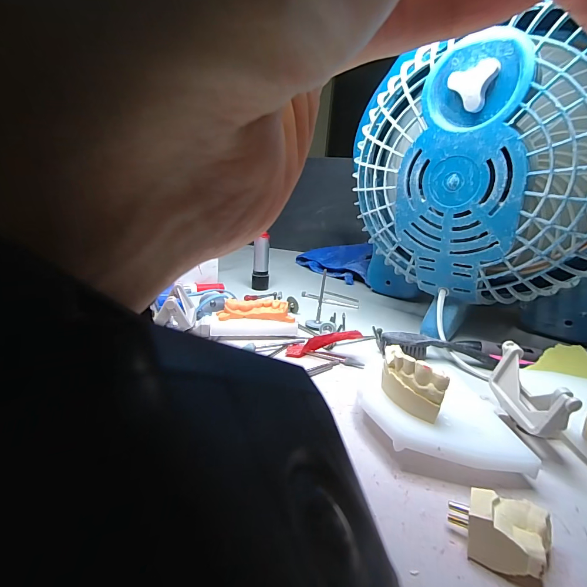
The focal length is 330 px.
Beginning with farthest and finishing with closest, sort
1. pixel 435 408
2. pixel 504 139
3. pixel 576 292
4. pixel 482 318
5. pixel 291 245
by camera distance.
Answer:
pixel 291 245 > pixel 482 318 > pixel 576 292 > pixel 504 139 > pixel 435 408

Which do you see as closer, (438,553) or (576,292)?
(438,553)

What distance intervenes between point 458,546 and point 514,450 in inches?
1.90

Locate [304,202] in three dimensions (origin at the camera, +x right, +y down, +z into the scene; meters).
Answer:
(0.019, -0.159, 0.584)

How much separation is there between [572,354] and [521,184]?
0.408 feet

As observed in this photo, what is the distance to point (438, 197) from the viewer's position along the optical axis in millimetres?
217

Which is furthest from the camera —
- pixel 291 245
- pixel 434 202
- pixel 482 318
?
pixel 291 245

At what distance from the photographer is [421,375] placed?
141 millimetres

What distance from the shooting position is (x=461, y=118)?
209 mm

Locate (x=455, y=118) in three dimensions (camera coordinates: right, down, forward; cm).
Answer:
(10.2, -11.0, 21.0)

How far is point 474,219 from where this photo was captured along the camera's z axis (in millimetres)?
208

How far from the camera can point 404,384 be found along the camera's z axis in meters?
0.146

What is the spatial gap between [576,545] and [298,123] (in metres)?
0.156

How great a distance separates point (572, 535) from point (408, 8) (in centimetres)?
17.0

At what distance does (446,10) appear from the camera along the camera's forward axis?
0.272ft

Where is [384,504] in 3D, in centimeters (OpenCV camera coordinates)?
(3.3, 7.6, 12.0)

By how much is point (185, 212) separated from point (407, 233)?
0.716 ft

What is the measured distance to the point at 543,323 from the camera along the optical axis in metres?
0.284

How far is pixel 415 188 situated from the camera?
0.225 metres

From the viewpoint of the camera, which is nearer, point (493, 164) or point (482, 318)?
point (493, 164)

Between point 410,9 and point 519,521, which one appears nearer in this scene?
point 410,9

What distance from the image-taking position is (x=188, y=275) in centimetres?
33.2

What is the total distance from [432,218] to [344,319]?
0.375 feet
